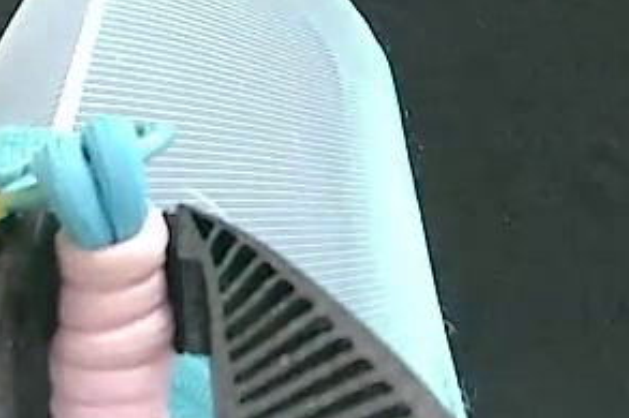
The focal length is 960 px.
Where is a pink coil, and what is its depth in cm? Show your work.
Pixel: (110, 348)
Edges: (52, 348), (170, 350)
Size in the image = √((170 - 52)² + (350 - 348)²) = 118 px
Actual size ≈ 1.4 cm
Distance = focal length × actual size / size in the image = 960 × 1.4 / 118 = 11.4 cm
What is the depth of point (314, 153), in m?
0.291
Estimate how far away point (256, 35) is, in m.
0.300
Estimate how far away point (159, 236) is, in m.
0.119
